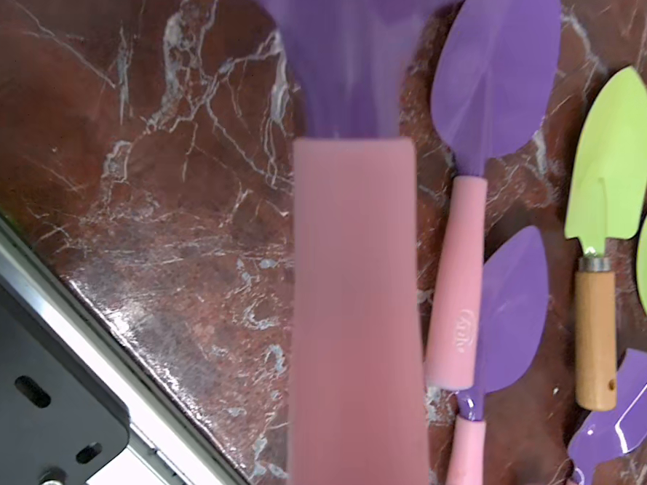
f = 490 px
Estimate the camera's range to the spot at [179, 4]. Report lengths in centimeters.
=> 20.2 centimeters from the camera.
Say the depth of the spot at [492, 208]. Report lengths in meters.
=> Depth: 0.271 meters.
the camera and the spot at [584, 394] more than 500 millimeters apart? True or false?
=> false
